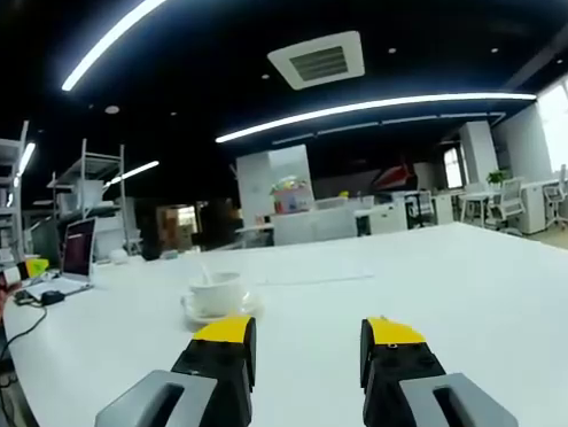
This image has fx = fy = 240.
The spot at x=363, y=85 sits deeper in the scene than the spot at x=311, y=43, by 118 cm.
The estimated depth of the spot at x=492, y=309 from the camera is 22 cm.
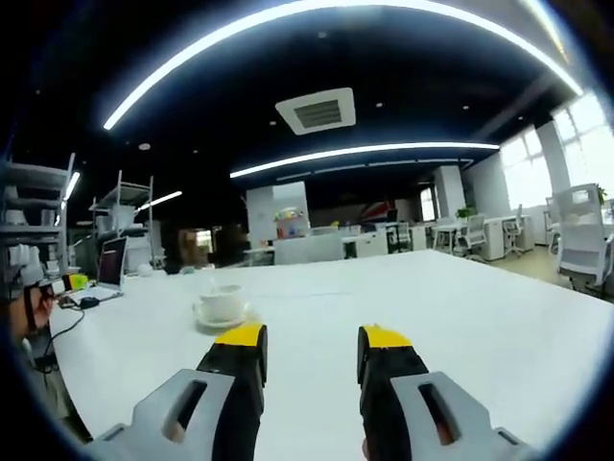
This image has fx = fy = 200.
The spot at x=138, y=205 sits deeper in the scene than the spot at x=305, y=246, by 113 cm.
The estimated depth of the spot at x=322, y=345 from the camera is 28 cm.
